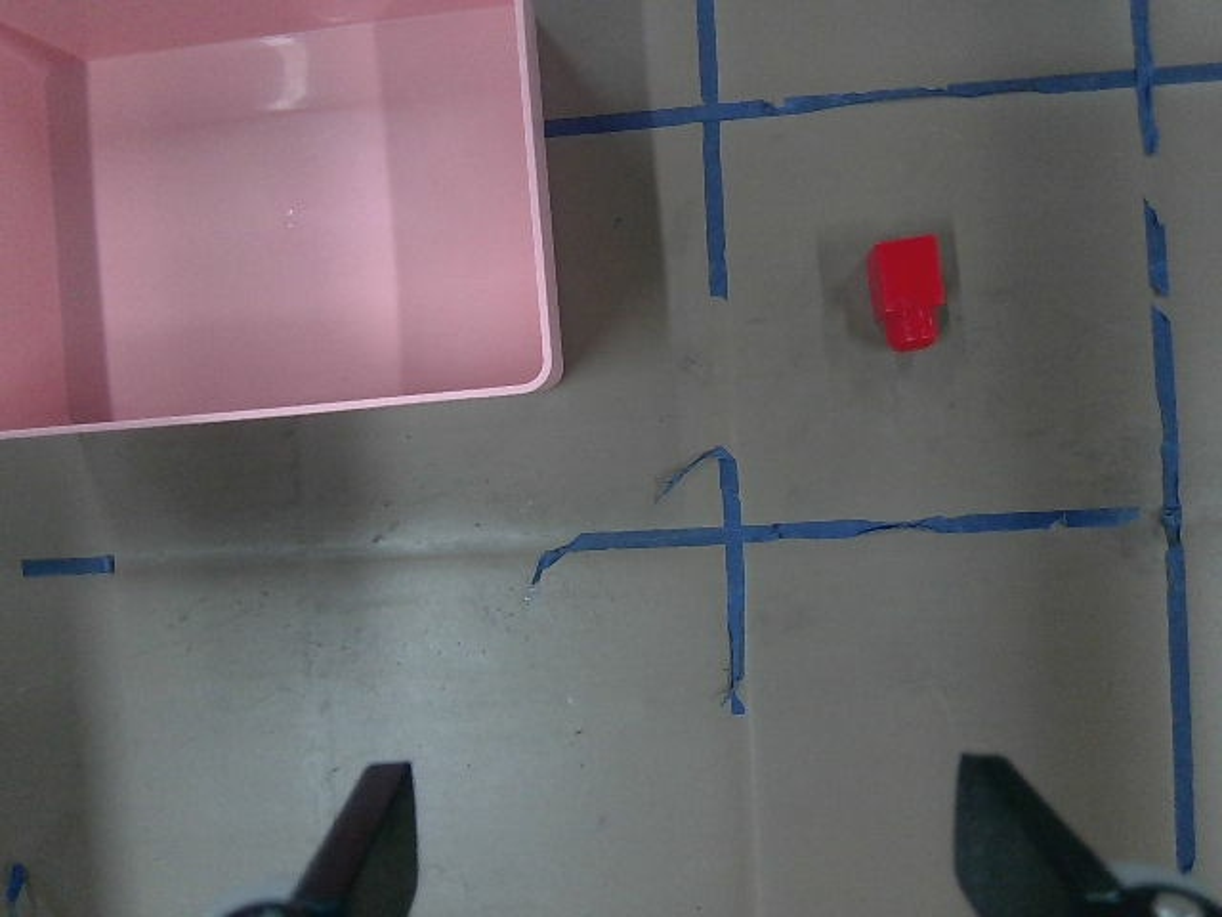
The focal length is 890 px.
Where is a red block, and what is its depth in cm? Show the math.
Pixel: (904, 289)
Edges: (901, 237), (914, 349)
Apparent size = √((914 - 901)² + (349 - 237)²) = 113 px
Actual size ≈ 5.8 cm
Depth = focal length · actual size / apparent size = 890 · 5.8 / 113 = 45.7 cm
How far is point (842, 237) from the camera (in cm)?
49.5
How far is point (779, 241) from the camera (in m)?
0.498
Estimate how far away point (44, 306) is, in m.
0.522
